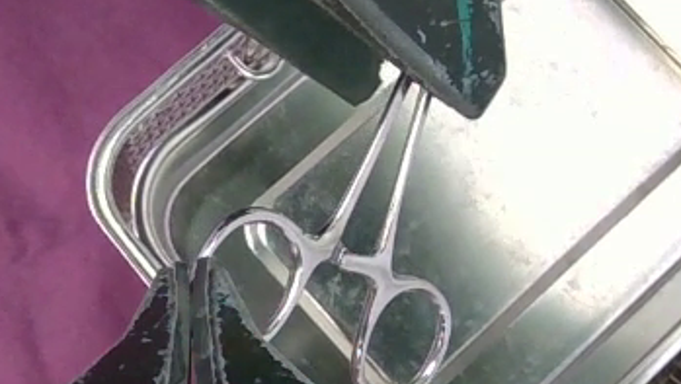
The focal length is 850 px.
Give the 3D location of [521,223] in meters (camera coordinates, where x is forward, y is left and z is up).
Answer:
(0.328, -0.066, -0.012)

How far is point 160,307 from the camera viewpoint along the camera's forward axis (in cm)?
11.7

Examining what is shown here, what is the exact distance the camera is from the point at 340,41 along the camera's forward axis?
214 millimetres

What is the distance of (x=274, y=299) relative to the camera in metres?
0.309

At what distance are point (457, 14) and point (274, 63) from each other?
0.383 feet

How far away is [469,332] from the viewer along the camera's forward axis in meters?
0.318

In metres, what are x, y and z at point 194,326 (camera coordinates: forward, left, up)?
(0.111, 0.020, -0.018)

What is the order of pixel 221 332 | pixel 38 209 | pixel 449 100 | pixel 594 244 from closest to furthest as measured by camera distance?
pixel 221 332, pixel 449 100, pixel 38 209, pixel 594 244

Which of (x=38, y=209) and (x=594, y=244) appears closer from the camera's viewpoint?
(x=38, y=209)

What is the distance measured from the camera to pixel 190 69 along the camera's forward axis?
0.833 ft

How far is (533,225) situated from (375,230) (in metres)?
0.059

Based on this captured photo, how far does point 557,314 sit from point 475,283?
32mm

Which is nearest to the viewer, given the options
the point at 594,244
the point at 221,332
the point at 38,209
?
the point at 221,332

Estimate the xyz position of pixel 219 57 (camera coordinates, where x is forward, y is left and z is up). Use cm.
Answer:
(25.8, 3.8, 4.2)

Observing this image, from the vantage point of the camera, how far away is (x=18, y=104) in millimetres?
312

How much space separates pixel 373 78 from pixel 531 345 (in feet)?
0.471

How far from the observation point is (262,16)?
7.99 inches

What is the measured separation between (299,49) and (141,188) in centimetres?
8.1

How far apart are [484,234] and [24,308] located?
173 millimetres

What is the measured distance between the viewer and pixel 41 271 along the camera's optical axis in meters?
0.302

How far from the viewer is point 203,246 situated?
1.006 feet

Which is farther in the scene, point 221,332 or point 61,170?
point 61,170

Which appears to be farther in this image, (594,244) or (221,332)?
(594,244)
